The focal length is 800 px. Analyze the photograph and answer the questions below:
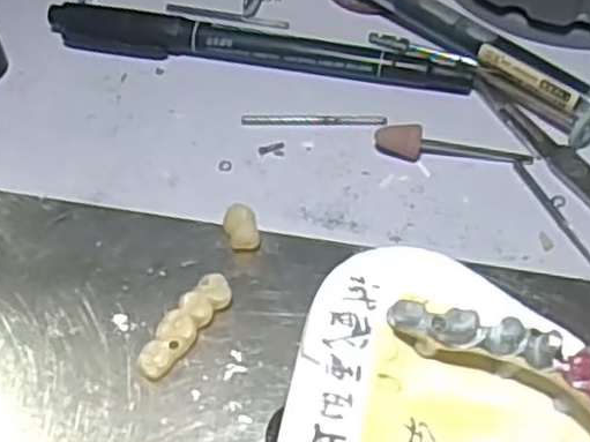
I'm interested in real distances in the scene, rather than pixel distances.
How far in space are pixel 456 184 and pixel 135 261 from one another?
9.4cm

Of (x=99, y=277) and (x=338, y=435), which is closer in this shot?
(x=338, y=435)

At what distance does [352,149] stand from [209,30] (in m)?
0.063

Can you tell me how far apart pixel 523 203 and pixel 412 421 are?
0.346ft

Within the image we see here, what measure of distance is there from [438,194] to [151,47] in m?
0.106

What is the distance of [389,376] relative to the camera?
5.52 inches

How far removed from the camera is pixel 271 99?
0.834 feet

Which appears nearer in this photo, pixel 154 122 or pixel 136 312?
pixel 136 312

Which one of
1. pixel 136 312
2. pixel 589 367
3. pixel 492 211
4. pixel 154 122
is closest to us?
pixel 589 367

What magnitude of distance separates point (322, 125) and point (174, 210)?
53mm

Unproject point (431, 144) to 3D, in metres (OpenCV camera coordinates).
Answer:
(0.040, -0.023, 0.243)

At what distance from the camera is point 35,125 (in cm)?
25.3

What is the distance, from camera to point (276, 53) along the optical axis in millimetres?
259

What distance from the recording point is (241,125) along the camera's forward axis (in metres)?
0.249

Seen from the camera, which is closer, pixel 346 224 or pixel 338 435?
pixel 338 435

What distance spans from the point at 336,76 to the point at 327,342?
0.130 meters

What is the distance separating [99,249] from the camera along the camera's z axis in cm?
22.1

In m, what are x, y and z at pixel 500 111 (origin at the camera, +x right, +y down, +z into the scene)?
(0.062, -0.033, 0.248)

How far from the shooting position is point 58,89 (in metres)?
0.262

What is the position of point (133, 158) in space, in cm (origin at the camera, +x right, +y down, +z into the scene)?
(-4.9, -1.9, 24.2)

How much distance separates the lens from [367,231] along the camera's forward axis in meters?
0.225

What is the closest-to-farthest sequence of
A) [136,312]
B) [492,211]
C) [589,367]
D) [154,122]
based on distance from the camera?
[589,367] → [136,312] → [492,211] → [154,122]

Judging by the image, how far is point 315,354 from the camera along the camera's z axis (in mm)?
144
